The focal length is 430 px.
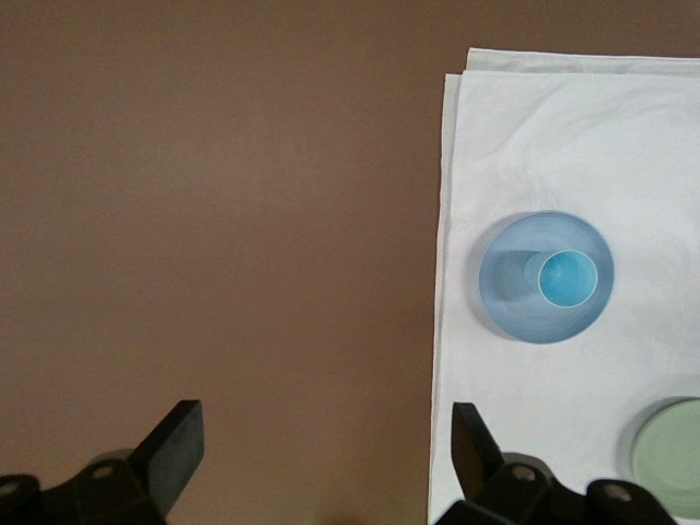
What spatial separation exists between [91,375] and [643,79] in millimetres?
955

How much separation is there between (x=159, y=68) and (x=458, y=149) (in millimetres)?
456

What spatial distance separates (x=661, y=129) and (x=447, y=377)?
0.47 m

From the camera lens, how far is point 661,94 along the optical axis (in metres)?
0.59

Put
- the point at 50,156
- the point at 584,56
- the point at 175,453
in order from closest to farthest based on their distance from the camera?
the point at 175,453, the point at 584,56, the point at 50,156

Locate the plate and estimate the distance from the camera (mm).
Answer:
(511, 310), 636 mm

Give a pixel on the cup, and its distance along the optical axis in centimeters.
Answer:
[568,277], 60.0 centimeters

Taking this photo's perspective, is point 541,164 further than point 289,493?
No

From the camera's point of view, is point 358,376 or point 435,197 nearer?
point 435,197

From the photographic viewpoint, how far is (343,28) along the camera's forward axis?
0.60m

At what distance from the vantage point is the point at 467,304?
648 mm

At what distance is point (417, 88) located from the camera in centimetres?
60.7

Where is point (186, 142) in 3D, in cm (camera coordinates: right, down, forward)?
(-25.1, -18.7, 63.3)

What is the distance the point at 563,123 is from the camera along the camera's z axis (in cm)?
60.3

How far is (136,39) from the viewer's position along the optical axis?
0.62 metres

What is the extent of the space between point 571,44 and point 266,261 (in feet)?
1.77

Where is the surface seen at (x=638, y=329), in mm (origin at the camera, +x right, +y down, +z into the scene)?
(435, 95, 642)

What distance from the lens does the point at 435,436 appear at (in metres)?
0.68

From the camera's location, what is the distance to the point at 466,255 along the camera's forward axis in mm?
637
